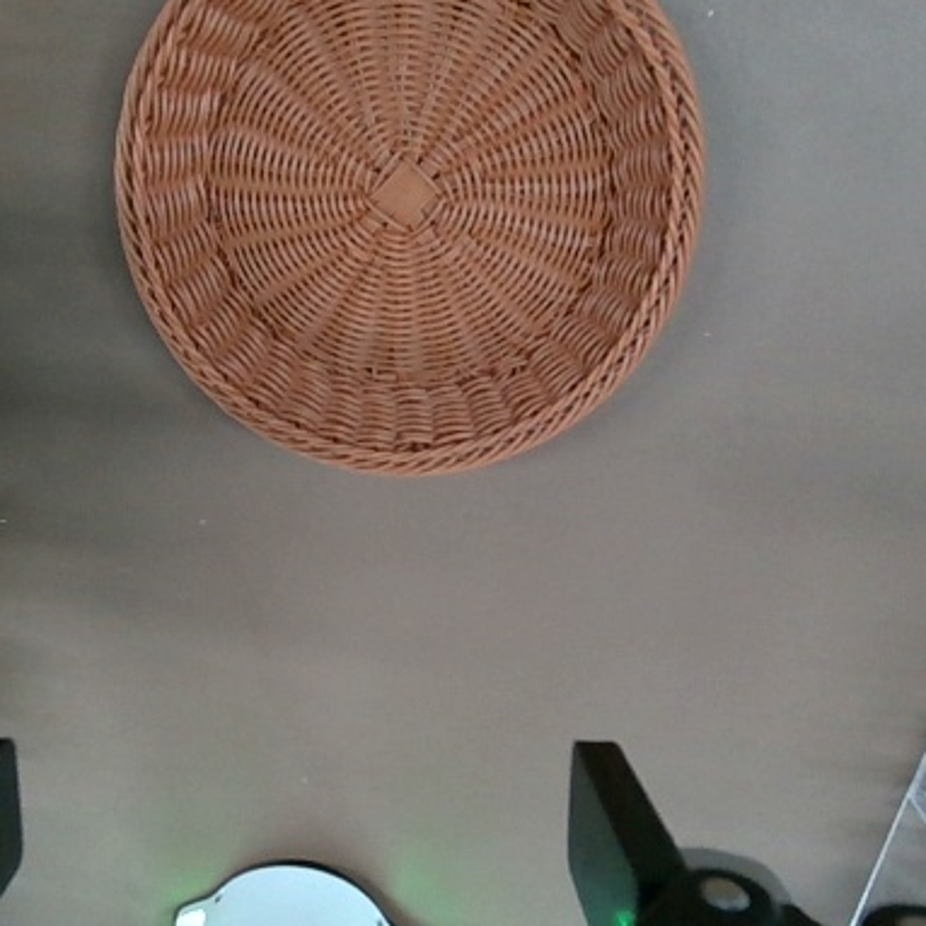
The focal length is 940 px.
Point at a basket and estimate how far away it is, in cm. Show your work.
Location: (409, 139)
Edges: (117, 171), (702, 171)
Apparent size = 702 - 117 = 585 px
Physical size ≈ 29.1 cm
Depth = focal length · physical size / apparent size = 940 · 29.1 / 585 = 46.8 cm
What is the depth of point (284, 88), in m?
0.494
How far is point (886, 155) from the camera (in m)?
0.489
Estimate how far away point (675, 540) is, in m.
0.582
